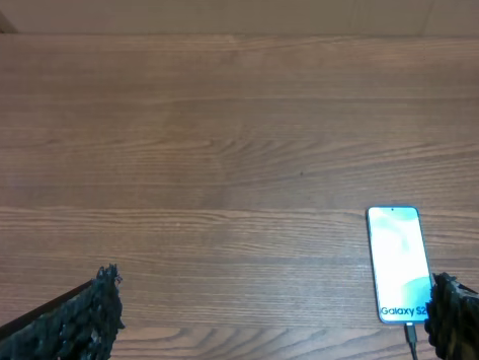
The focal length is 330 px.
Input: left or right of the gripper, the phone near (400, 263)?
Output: Hmm, right.
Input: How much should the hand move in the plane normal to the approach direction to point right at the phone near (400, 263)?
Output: The gripper should go 16.8cm right and 23.2cm down.
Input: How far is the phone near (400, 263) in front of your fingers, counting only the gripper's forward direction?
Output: Roughly 28.4cm.
